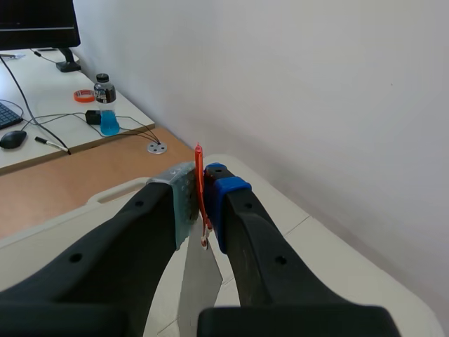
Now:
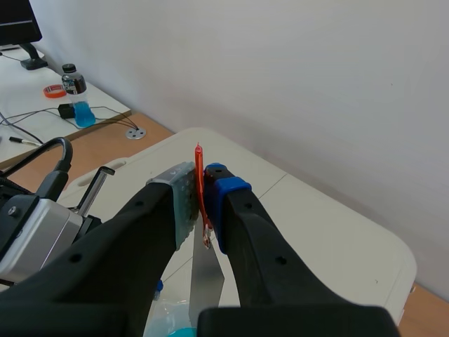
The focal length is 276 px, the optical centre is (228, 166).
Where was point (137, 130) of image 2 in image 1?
[159, 144]
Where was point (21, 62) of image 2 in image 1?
[56, 64]
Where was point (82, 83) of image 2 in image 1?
[112, 93]
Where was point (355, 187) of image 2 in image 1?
[377, 237]
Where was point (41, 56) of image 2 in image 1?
[76, 60]
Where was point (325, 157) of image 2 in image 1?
[349, 201]
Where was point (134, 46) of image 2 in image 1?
[168, 64]
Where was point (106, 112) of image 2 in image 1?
[131, 123]
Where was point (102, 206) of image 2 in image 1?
hidden
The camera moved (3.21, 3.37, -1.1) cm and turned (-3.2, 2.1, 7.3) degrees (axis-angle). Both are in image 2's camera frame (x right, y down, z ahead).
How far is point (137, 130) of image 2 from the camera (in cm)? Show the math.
In image 1: (159, 144)
Lens distortion: small
Without the rotation = (159, 144) rotated by (3.2, -2.1, -7.3) degrees = (145, 138)
Disparity in x = 145 - 137 = 8 px, too small to triangulate
Depth ~ 106.0 cm
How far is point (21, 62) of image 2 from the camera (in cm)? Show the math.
In image 1: (56, 64)
Lens distortion: small
Without the rotation = (56, 64) rotated by (3.2, -2.1, -7.3) degrees = (25, 68)
Disparity in y = 68 - 62 = 6 px, too small to triangulate
Depth ~ 136.8 cm
